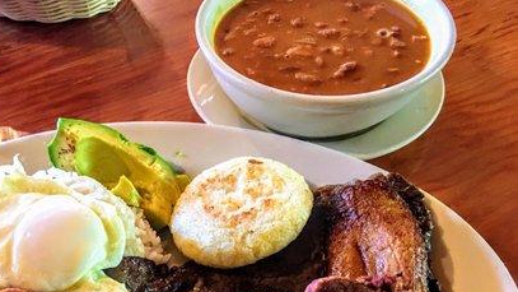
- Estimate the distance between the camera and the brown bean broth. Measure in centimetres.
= 61.5
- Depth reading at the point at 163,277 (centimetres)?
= 55.1
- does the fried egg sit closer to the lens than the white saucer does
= yes
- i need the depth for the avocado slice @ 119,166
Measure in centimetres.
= 59.4
